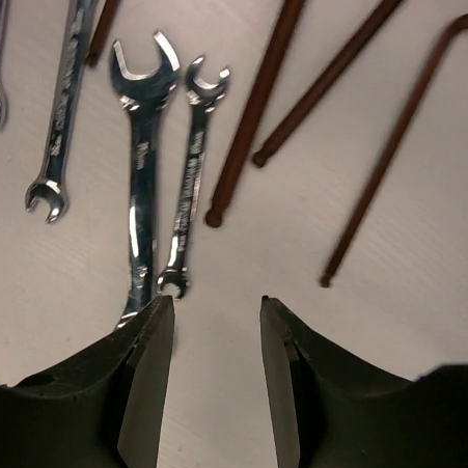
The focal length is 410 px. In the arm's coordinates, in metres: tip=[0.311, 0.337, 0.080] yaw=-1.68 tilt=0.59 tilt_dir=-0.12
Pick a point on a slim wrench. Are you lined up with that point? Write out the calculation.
Slim wrench: pixel (193, 166)
Going straight down, the gripper lands at: (217, 251)
Gap right in the picture ≈ -0.011 m
Gap up in the picture ≈ 0.044 m
Picture right, in the arm's axes = (cos(yaw), sin(yaw)) = (cos(-1.68), sin(-1.68)) = (-0.109, -0.994)
Picture up, in the arm's axes = (-sin(yaw), cos(yaw)) = (0.994, -0.109)
Move = gap right · picture right + gap up · picture up = -0.011 · (-0.109, -0.994) + 0.044 · (0.994, -0.109) = (0.045, 0.006) m
Target = tip + move = (0.311, 0.337) + (0.045, 0.006) = (0.356, 0.343) m
Length of the move = √(0.045² + 0.006²) = 0.045 m
Lined up (within 0.02 m)? 0.045 ≥ 0.02, so no
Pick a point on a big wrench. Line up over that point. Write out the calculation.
Big wrench: pixel (144, 156)
Going straight down, the gripper lands at: (217, 251)
Gap right in the picture ≈ -0.034 m
Gap up in the picture ≈ 0.050 m
Picture right, in the arm's axes = (cos(yaw), sin(yaw)) = (cos(-1.68), sin(-1.68)) = (-0.109, -0.994)
Picture up, in the arm's axes = (-sin(yaw), cos(yaw)) = (0.994, -0.109)
Move = gap right · picture right + gap up · picture up = -0.034 · (-0.109, -0.994) + 0.050 · (0.994, -0.109) = (0.053, 0.028) m
Target = tip + move = (0.311, 0.337) + (0.053, 0.028) = (0.364, 0.365) m
Length of the move = √(0.053² + 0.028²) = 0.060 m
Lined up to begin with (within 0.02 m)? 0.060 ≥ 0.02, so no
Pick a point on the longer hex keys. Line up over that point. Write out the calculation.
Longer hex keys: pixel (252, 112)
Going straight down, the gripper lands at: (217, 251)
Gap right in the picture ≈ 0.019 m
Gap up in the picture ≈ 0.069 m
Picture right, in the arm's axes = (cos(yaw), sin(yaw)) = (cos(-1.68), sin(-1.68)) = (-0.109, -0.994)
Picture up, in the arm's axes = (-sin(yaw), cos(yaw)) = (0.994, -0.109)
Move = gap right · picture right + gap up · picture up = 0.019 · (-0.109, -0.994) + 0.069 · (0.994, -0.109) = (0.067, -0.026) m
Target = tip + move = (0.311, 0.337) + (0.067, -0.026) = (0.378, 0.311) m
Length of the move = √(0.067² + (-0.026)²) = 0.072 m
Lined up to begin with (within 0.02 m)? 0.072 ≥ 0.02, so no
